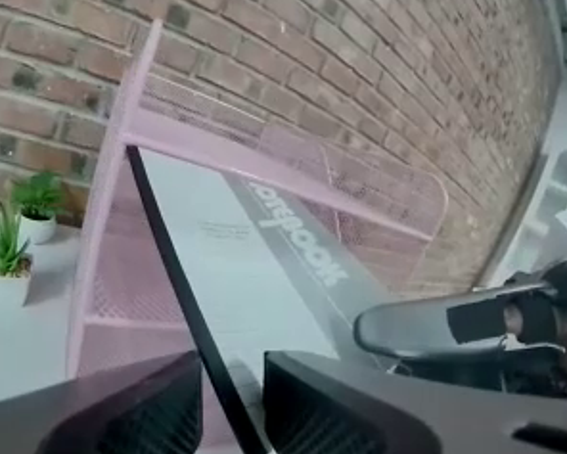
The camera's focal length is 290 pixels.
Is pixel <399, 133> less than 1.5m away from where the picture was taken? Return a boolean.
true

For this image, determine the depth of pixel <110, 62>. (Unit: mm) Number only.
352

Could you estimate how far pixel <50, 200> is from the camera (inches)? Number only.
13.3

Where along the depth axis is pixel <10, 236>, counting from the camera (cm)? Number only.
20.1

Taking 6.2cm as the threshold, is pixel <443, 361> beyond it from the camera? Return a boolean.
true

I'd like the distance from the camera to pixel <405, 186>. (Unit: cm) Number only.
24.3

